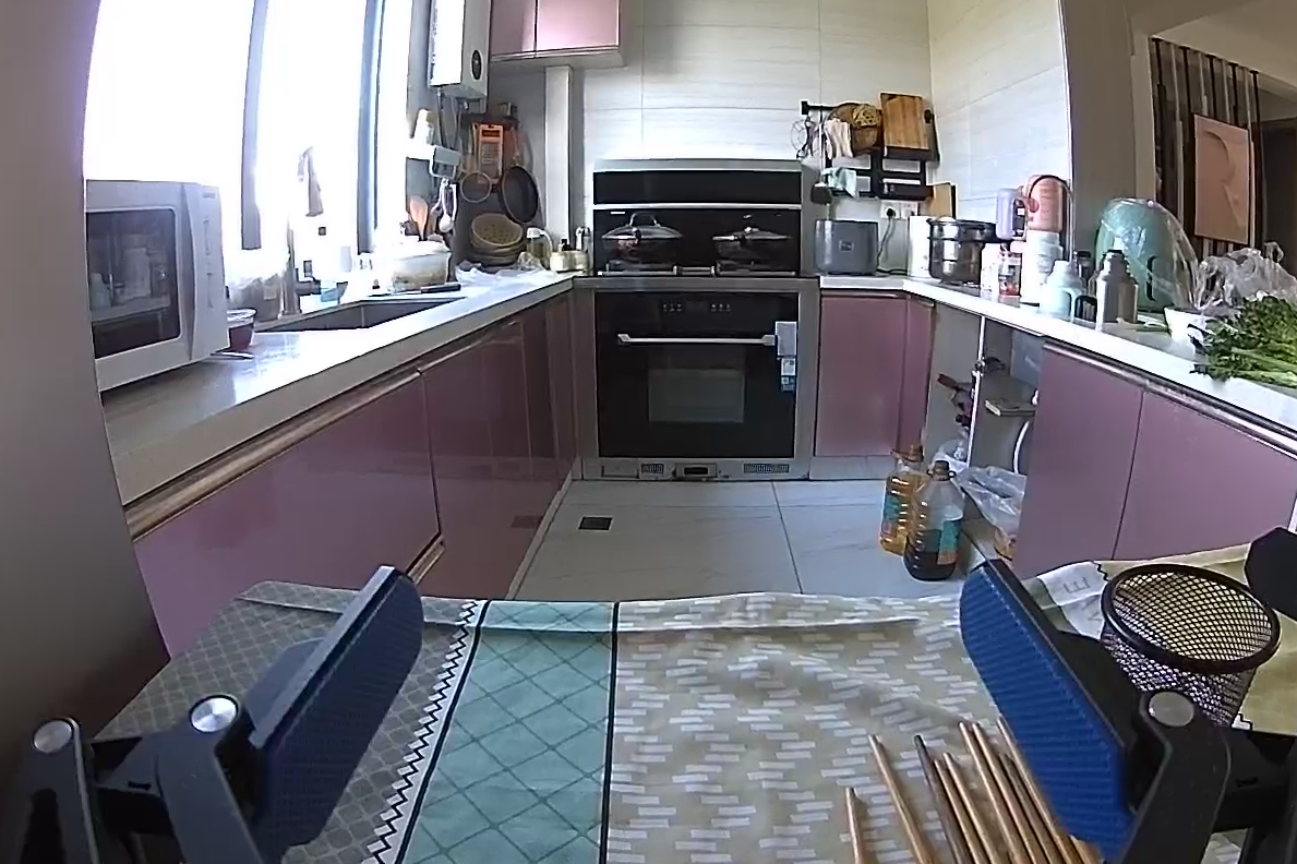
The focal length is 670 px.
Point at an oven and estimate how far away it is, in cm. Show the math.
Location: (705, 371)
Endpoints: (587, 376), (815, 380)
Size in the image = √((815 − 587)² + (380 − 376)²) = 228 px
Physical size ≈ 85.3 cm
Depth = focal length × physical size / size in the image = 670 × 85.3 / 228 = 250.7 cm
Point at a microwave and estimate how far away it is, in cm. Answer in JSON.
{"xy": [153, 238], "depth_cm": 62.0}
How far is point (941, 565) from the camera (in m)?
1.802
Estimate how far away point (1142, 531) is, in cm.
95.8
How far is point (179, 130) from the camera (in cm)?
112.4
